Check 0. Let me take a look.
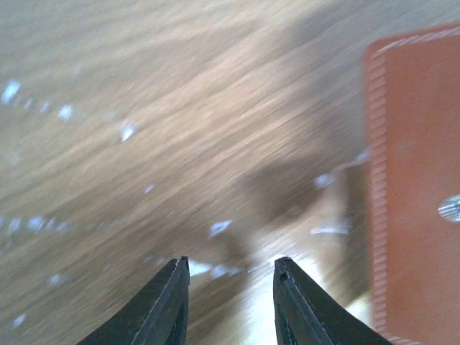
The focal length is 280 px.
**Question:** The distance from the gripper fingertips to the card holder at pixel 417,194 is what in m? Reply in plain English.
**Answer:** Right now, the card holder at pixel 417,194 is 0.064 m from the gripper tips.

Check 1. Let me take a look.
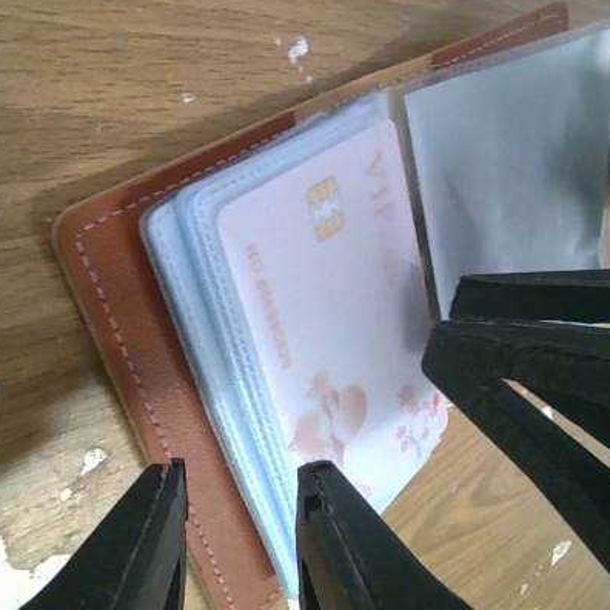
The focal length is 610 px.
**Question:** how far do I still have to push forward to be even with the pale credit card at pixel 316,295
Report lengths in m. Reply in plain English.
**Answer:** In the pointing direction, the distance still to close between the jaws and the pale credit card at pixel 316,295 is 0.039 m.

